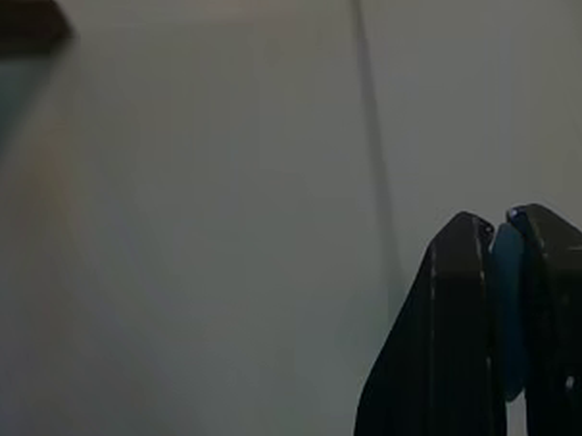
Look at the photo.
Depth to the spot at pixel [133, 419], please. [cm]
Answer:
87.7 cm
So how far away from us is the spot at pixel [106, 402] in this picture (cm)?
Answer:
88.3 cm
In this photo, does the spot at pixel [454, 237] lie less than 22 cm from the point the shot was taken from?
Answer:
yes
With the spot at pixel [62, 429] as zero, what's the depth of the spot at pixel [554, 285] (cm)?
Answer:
-82.6 cm
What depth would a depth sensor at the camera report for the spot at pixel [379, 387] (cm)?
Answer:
8.0 cm
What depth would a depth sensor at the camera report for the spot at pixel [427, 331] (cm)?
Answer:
8.1 cm
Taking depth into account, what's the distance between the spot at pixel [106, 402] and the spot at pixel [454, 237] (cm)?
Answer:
83.4 cm
